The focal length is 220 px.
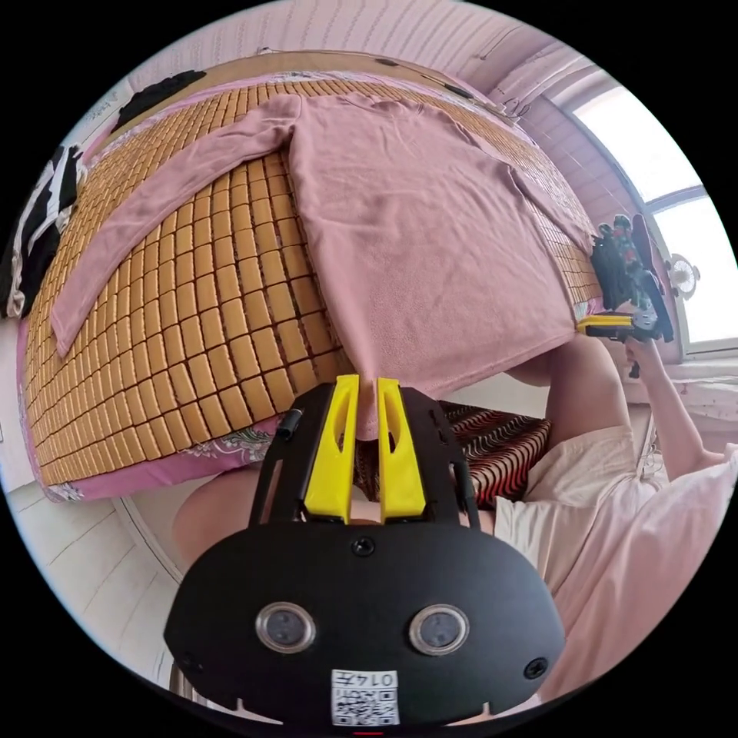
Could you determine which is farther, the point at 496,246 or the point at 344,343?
the point at 496,246

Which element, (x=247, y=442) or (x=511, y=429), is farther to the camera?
(x=511, y=429)

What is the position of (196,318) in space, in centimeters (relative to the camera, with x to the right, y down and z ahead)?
(-18.6, -6.2, 17.9)

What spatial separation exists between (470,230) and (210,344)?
15.25 inches

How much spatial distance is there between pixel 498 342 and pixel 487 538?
0.975 feet

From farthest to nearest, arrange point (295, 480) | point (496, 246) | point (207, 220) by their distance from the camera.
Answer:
1. point (496, 246)
2. point (207, 220)
3. point (295, 480)

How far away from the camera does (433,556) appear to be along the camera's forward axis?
43 millimetres

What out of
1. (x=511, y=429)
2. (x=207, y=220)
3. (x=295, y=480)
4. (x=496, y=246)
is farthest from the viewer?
(x=511, y=429)

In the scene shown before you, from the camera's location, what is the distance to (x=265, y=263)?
0.659 ft

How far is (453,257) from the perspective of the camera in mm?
261

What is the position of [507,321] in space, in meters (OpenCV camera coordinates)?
(0.207, -0.085, 0.286)

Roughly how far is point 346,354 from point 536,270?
0.408 meters

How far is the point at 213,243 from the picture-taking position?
0.183 m

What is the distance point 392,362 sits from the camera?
227 mm

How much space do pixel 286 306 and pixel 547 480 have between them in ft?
1.509

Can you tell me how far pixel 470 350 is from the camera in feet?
0.868

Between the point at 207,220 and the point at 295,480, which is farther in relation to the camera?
the point at 207,220

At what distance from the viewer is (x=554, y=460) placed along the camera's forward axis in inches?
11.14

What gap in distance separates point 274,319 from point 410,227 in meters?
0.207

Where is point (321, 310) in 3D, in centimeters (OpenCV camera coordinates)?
(-5.3, -7.0, 21.8)

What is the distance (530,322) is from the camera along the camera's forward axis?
0.308 m

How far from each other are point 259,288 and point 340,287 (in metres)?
0.087

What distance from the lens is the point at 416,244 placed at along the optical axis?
0.800 ft
